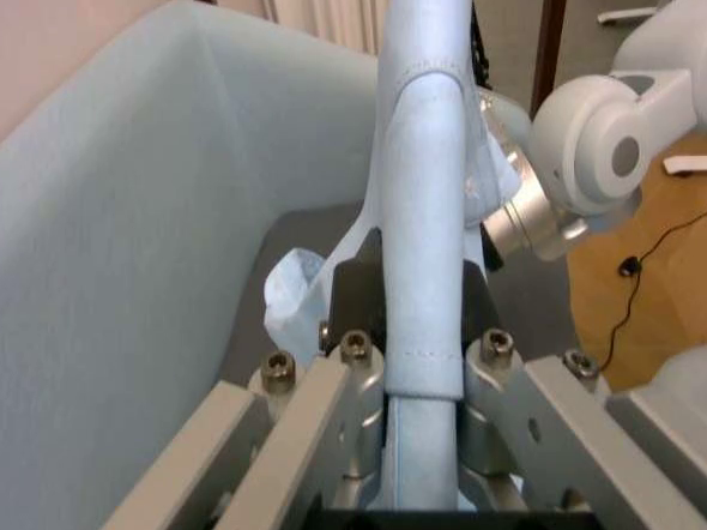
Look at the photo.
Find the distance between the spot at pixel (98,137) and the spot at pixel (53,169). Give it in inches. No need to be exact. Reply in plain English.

A string stretched from the spot at pixel (98,137) to the spot at pixel (53,169) would measure 3 in.

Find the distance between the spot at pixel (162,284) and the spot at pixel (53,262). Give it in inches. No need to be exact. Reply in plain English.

A string stretched from the spot at pixel (162,284) to the spot at pixel (53,262) would measure 6 in.

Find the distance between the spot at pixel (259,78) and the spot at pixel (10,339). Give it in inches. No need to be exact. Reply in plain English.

A string stretched from the spot at pixel (259,78) to the spot at pixel (10,339) would measure 19 in.

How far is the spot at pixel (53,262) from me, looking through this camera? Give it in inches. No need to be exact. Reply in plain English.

In this image, the depth of the spot at pixel (53,262) is roughly 17 in.

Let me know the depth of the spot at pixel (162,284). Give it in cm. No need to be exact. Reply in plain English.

Relative to the camera, the spot at pixel (162,284) sits at a depth of 58 cm.

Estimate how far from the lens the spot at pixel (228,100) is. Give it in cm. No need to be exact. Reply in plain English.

The spot at pixel (228,100) has a depth from the camera of 74 cm.

